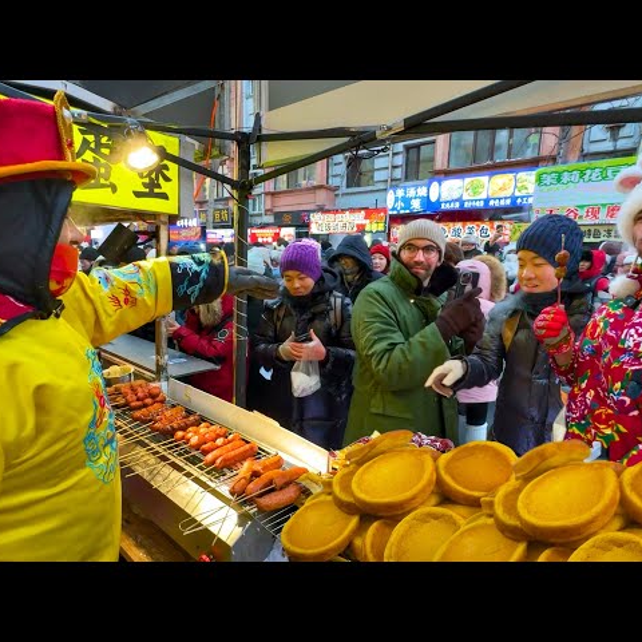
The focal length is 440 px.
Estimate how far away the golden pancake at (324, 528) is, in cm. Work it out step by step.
Endpoints: (333, 499), (289, 559)
Actual size ≈ 23.9 cm
Apparent size = √((333 − 289)² + (559 − 499)²) = 74 px
Depth = focal length × actual size ÷ apparent size = 440 × 23.9 ÷ 74 = 142.1 cm
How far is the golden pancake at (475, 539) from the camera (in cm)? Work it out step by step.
Endpoints: (437, 552), (526, 552)
Actual size ≈ 22.7 cm
Apparent size = 526 − 437 = 89 px
Depth = focal length × actual size ÷ apparent size = 440 × 22.7 ÷ 89 = 112.2 cm
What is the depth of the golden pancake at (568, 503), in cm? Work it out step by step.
Endpoints: (516, 502), (619, 502)
Actual size ≈ 25.2 cm
Apparent size = 619 − 516 = 103 px
Depth = focal length × actual size ÷ apparent size = 440 × 25.2 ÷ 103 = 107.7 cm
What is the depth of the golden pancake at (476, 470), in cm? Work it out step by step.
Endpoints: (436, 473), (512, 473)
Actual size ≈ 23.6 cm
Apparent size = 512 − 436 = 76 px
Depth = focal length × actual size ÷ apparent size = 440 × 23.6 ÷ 76 = 136.6 cm
